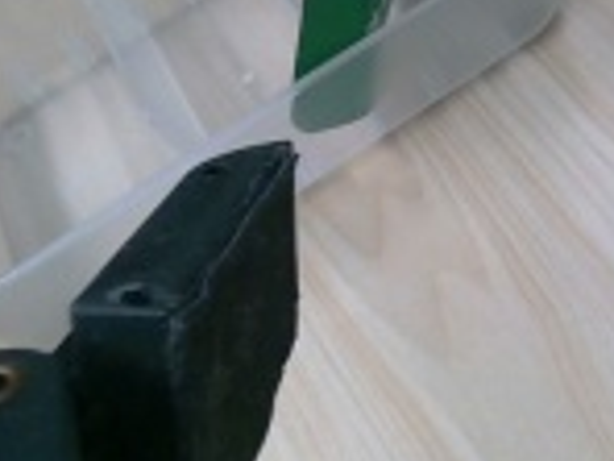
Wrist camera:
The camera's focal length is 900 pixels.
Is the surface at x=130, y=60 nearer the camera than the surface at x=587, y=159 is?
nope

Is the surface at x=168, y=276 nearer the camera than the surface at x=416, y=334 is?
yep

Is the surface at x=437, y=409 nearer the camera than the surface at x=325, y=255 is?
yep

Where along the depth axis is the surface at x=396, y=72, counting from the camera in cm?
27.6

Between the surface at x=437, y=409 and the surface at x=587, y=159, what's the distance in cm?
8.8

